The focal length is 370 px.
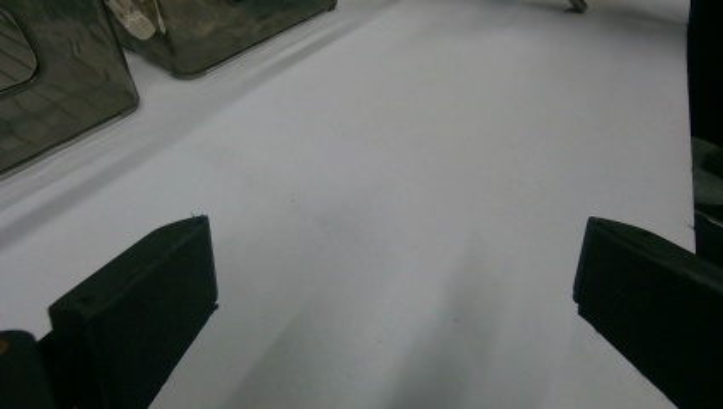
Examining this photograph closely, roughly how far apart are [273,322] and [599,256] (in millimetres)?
98

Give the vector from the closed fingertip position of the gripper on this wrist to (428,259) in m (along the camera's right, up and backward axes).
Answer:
(0.018, -0.015, -0.038)

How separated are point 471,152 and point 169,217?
0.15 meters

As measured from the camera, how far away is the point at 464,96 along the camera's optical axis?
234 mm

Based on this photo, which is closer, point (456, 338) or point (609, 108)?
point (456, 338)

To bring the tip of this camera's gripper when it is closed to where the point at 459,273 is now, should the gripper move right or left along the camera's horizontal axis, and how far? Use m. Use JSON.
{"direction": "right", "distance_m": 0.030}

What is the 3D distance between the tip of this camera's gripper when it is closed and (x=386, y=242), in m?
0.04

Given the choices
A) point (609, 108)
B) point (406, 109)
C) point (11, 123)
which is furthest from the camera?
point (609, 108)

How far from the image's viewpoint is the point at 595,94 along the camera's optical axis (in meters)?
0.26

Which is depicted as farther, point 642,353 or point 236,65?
point 236,65

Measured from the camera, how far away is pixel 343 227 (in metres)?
0.16

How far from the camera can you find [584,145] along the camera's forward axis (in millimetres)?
217

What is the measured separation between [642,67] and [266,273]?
1.107 feet

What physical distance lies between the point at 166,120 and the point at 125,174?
0.127ft

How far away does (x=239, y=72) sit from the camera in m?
0.22

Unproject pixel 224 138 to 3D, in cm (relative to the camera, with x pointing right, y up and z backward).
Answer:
(-6.7, 3.2, -18.0)

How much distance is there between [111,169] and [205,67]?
3.26 inches

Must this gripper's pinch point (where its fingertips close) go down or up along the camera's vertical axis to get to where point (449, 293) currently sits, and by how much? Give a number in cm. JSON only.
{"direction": "down", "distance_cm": 2.7}

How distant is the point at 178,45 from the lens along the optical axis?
18.9 cm

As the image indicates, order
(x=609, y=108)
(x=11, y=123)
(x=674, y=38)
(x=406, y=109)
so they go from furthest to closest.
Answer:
1. (x=674, y=38)
2. (x=609, y=108)
3. (x=406, y=109)
4. (x=11, y=123)

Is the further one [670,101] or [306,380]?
[670,101]

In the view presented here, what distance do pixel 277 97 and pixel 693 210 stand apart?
231mm

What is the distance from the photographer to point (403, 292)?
0.460 ft

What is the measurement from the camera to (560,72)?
0.27 metres

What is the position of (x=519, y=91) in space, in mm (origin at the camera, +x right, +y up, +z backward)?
(106, 76, -248)

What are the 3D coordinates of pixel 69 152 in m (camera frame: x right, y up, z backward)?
(-0.128, 0.023, -0.161)

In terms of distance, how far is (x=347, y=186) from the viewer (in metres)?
0.17
